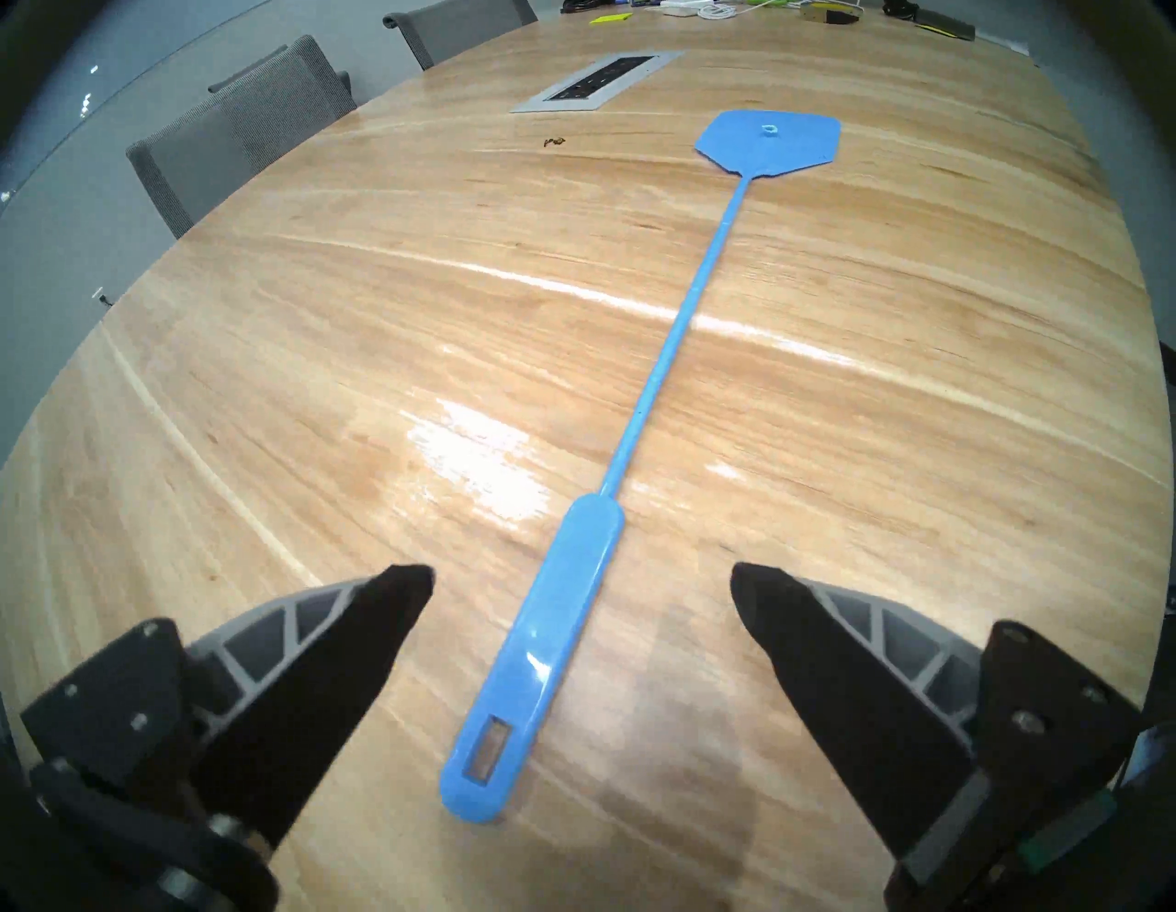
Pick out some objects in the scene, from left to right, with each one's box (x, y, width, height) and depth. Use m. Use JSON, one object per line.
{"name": "gray mesh chair", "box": [126, 35, 230, 204], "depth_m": 0.670}
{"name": "gray mesh chair", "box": [383, 0, 154, 70], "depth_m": 0.847}
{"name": "blue fly swatter", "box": [440, 110, 400, 713], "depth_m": 0.134}

